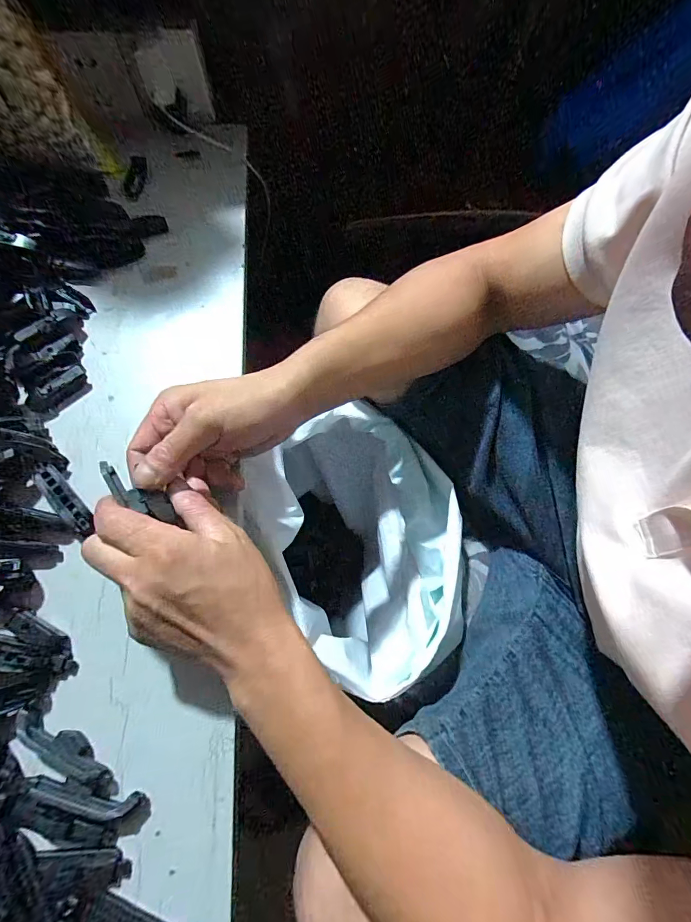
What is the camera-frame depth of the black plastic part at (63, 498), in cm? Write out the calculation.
Edges: (38, 467), (90, 536)
Real span across the line of sight ≈ 6.8 cm
Span in the image = √((90 − 38)² + (536 − 467)²) = 86 px
Focal length ≈ 400 px
Depth = focal length × real span / span in the image = 400 × 6.8 / 86 = 31.6 cm
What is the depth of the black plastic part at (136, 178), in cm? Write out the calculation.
Edges: (143, 156), (128, 200)
Real span across the line of sight ≈ 5.4 cm
Span in the image = √((143 − 128)² + (200 − 156)²) = 46 px
Depth = focal length × real span / span in the image = 400 × 5.4 / 46 = 47.0 cm
